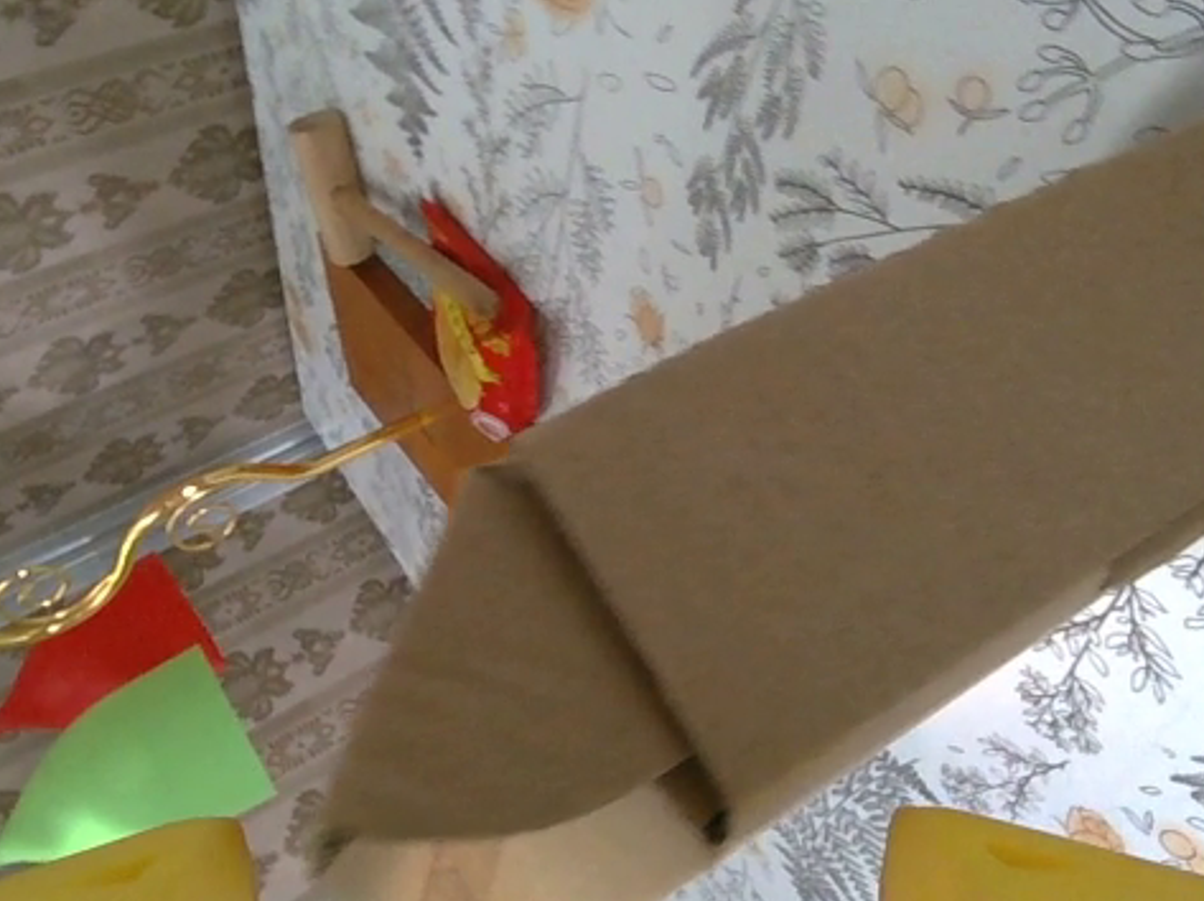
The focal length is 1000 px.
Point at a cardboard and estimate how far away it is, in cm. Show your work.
Pixel: (729, 573)
Endpoints: (737, 328), (974, 678)
Size in the image = √((974 - 737)² + (678 - 328)²) = 423 px
Physical size ≈ 4.2 cm
Depth = focal length · physical size / size in the image = 1000 · 4.2 / 423 = 9.9 cm
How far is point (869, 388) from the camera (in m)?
0.103
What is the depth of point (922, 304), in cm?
11.0
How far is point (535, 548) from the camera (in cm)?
9.4
